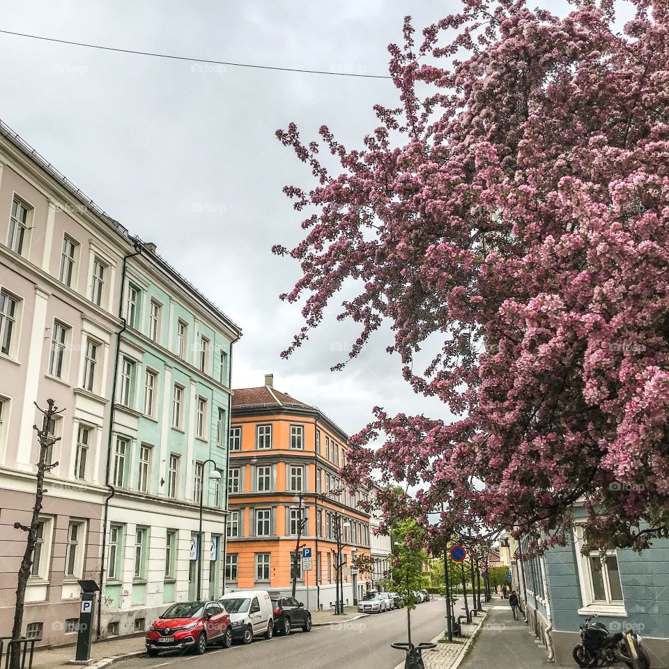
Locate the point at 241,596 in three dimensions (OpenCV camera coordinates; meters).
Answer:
(-3.59, 10.12, 24.52)

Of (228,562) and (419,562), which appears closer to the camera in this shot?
(419,562)

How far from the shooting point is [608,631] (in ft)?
46.8

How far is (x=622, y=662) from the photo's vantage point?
13133 mm

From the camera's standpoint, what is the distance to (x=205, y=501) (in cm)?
3244

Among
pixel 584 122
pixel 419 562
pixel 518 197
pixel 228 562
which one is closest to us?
pixel 518 197

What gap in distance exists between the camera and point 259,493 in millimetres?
51719

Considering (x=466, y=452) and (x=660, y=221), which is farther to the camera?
(x=466, y=452)

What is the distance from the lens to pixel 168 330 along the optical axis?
30.4 m

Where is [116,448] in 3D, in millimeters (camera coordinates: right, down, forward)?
(-8753, 4579, 25547)

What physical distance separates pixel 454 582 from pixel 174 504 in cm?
1740

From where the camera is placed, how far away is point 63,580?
68.8 feet

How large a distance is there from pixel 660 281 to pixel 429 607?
56.8m

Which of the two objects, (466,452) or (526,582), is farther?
(526,582)

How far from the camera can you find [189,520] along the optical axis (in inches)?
1202

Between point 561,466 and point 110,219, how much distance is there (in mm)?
22935

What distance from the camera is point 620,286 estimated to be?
6.16 meters

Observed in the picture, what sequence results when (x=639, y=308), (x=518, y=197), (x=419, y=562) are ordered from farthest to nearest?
(x=419, y=562), (x=518, y=197), (x=639, y=308)

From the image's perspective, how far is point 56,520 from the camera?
69.0 feet

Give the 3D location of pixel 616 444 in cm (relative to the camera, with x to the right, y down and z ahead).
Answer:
(261, 102, 589)

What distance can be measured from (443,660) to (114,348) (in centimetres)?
1673

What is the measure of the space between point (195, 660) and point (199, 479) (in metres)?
15.4

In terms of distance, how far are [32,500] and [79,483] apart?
8.63ft
